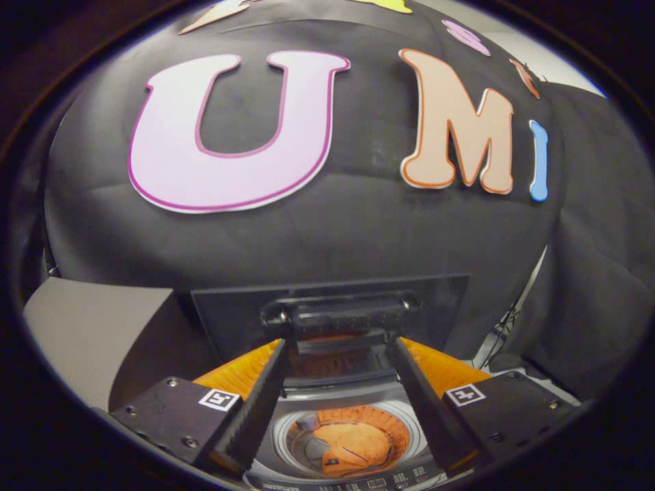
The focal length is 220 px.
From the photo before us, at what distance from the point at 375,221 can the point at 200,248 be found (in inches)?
9.40

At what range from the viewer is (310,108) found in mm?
233

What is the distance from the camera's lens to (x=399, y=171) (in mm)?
290

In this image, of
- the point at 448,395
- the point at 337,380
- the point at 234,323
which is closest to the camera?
the point at 448,395

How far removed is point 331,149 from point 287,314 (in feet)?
0.769

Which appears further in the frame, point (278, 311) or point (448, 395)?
point (278, 311)

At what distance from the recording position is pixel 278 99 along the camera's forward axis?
22.1 cm

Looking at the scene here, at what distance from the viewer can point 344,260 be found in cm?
31.2

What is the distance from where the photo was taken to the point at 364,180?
0.924ft

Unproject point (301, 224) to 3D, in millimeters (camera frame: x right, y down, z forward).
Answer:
(-32, -31, 277)

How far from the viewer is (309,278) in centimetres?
31.0

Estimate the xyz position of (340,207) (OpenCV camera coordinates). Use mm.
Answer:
(17, -56, 284)

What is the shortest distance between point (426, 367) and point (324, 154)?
10.51 inches

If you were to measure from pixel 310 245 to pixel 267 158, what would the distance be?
5.44 inches

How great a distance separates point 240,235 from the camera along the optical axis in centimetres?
26.2

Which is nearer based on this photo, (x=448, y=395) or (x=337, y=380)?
(x=448, y=395)

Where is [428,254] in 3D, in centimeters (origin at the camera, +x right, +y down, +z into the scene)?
(17.1, 1.7, 35.1)

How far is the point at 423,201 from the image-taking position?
0.314 m

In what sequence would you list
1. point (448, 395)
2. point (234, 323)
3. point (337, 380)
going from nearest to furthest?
point (448, 395) → point (234, 323) → point (337, 380)

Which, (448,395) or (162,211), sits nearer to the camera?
(448,395)

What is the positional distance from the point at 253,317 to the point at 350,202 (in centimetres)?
20.1

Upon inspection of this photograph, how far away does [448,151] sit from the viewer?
0.940 feet

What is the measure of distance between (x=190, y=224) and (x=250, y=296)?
0.429 ft
